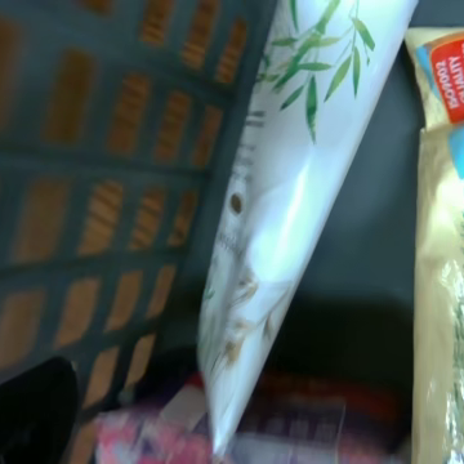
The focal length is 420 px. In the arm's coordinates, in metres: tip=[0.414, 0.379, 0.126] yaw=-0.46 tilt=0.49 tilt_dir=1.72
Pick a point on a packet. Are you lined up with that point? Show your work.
Packet: at (334, 40)
Where the gripper would land: (349, 295)
Gap right in the picture ≈ 0.001 m
Gap up in the picture ≈ 0.092 m
Picture right, in the arm's axes = (cos(yaw), sin(yaw)) = (cos(-0.46), sin(-0.46)) = (0.896, -0.444)
Picture up, in the arm's axes = (-sin(yaw), cos(yaw)) = (0.444, 0.896)
Move = gap right * picture right + gap up * picture up = 0.001 * (0.896, -0.444) + 0.092 * (0.444, 0.896) = (0.042, 0.082) m
Goal = tip + move = (0.414, 0.379) + (0.042, 0.082) = (0.456, 0.461) m
Length of the move = sqrt(0.042^2 + 0.082^2) = 0.092 m
Lined up (within 0.02 m)? 0.092 >= 0.02, so no
